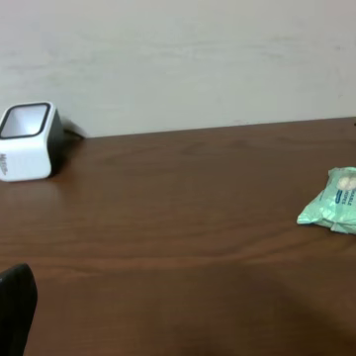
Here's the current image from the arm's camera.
forward gripper travel left to the mint-green plastic packet @ (347, 201): 242 millimetres.
gripper advance needed to reach the white boxy plastic scanner @ (25, 142): 366 millimetres.
the white boxy plastic scanner @ (25, 142) left or right of hand: Left.
